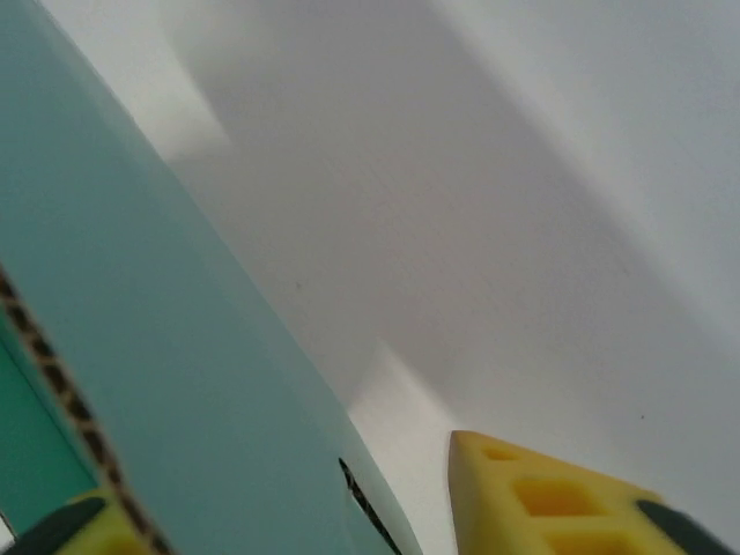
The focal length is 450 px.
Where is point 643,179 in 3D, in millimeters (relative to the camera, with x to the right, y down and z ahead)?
(131, -47, 215)

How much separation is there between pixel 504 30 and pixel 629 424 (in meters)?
0.199

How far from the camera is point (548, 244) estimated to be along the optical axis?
0.692ft

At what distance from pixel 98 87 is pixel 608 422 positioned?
0.292 meters

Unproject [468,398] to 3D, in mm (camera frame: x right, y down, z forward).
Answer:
(43, 54, 200)

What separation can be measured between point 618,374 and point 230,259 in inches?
7.23

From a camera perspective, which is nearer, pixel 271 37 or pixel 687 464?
pixel 687 464

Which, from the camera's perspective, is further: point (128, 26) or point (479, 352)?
point (128, 26)

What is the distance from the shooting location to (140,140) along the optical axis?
0.725 feet

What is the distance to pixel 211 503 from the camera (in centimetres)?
7.1

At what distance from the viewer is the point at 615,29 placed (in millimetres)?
229

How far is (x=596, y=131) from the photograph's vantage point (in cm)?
22.0

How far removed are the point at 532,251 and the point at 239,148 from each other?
0.148 meters

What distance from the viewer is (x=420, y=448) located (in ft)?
0.644

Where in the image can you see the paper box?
(139, 324)

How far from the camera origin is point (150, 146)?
0.723ft

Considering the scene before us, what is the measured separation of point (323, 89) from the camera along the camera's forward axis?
0.736 feet
